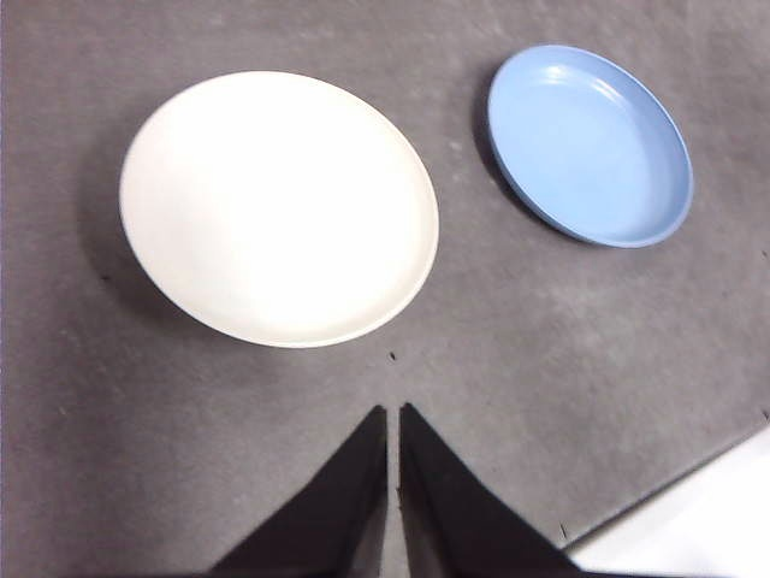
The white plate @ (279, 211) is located 28.1cm from the end effector's fingertips.
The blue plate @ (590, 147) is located 44.0cm from the end effector's fingertips.
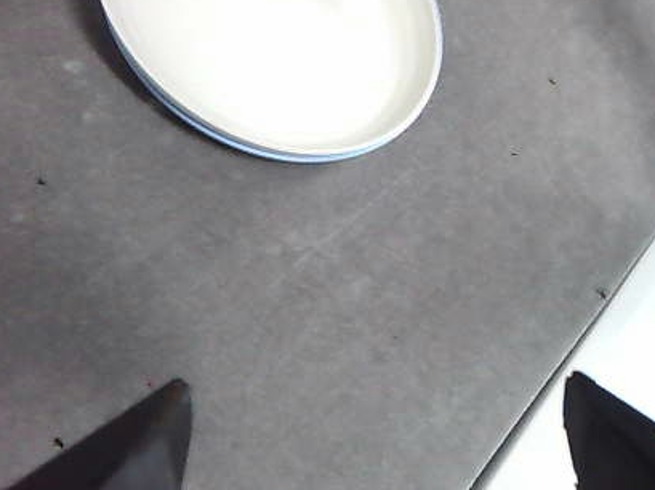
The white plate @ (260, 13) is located 36.0cm from the end effector's fingertips.
